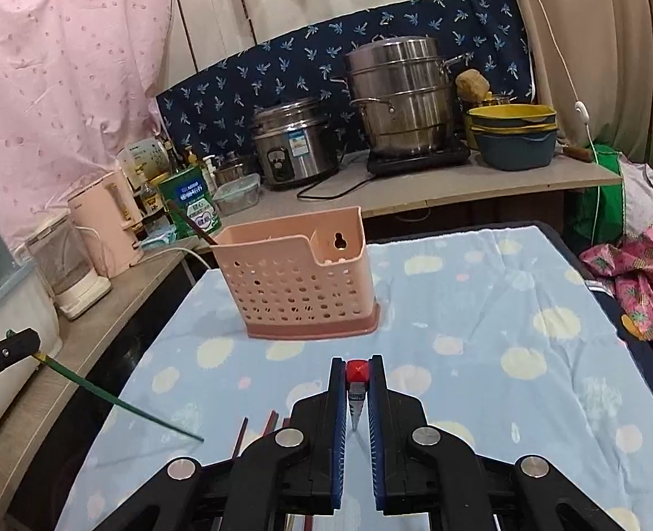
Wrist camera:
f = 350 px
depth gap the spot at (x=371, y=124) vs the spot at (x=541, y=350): 578 mm
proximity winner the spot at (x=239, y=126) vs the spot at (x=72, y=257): the spot at (x=72, y=257)
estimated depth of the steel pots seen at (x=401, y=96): 794 mm
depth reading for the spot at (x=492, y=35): 886 mm
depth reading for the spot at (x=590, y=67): 774 mm
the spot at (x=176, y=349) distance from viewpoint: 497 mm
